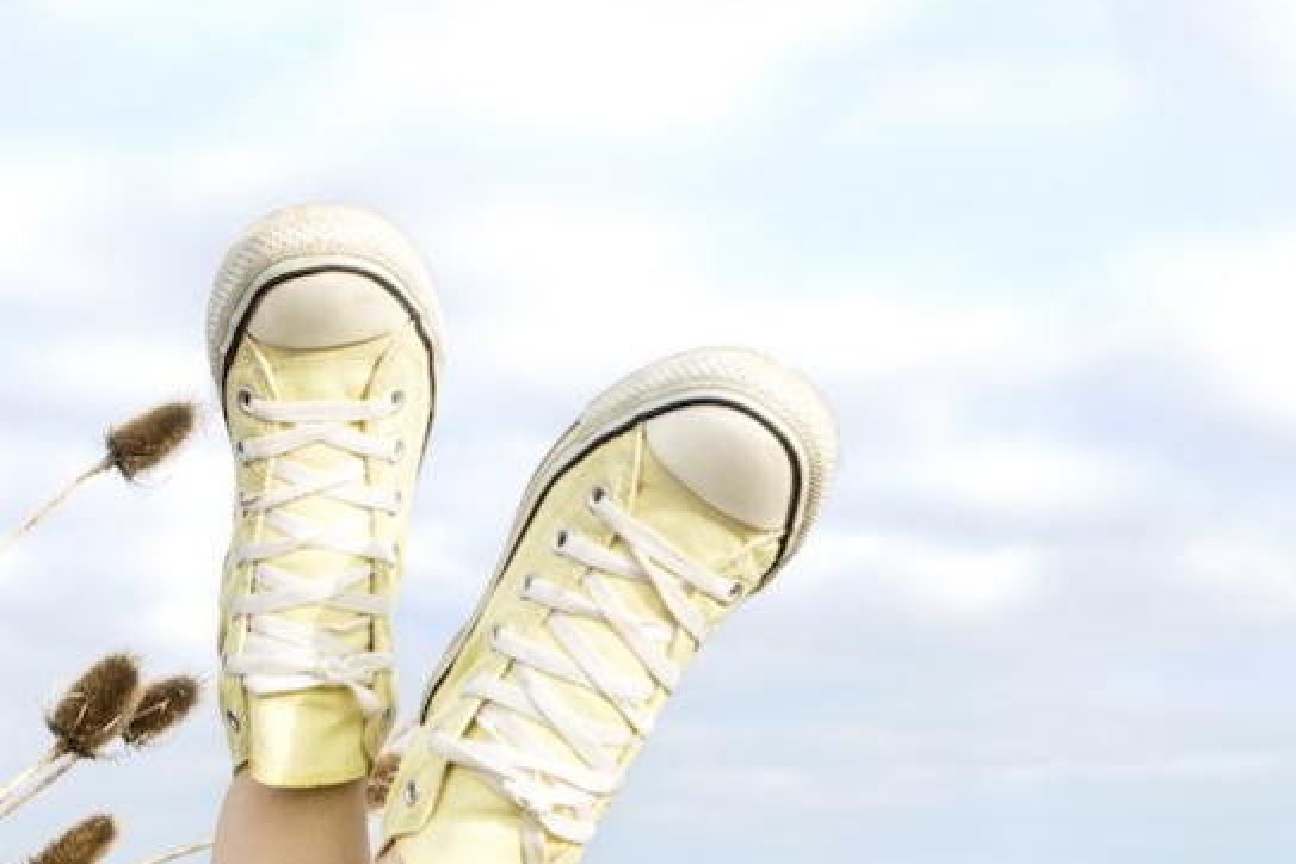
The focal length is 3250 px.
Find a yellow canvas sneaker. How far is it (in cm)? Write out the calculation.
Pixel: (318, 483)
Edge pixels: (304, 784), (332, 206)
Span in pixels = √((332 - 304)² + (784 - 206)²) = 579 px
Actual span ≈ 24.3 cm
Distance = focal length · actual span / span in pixels = 3250 · 24.3 / 579 = 136.4 cm
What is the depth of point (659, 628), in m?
1.298
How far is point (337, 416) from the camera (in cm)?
137.0
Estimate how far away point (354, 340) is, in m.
1.376
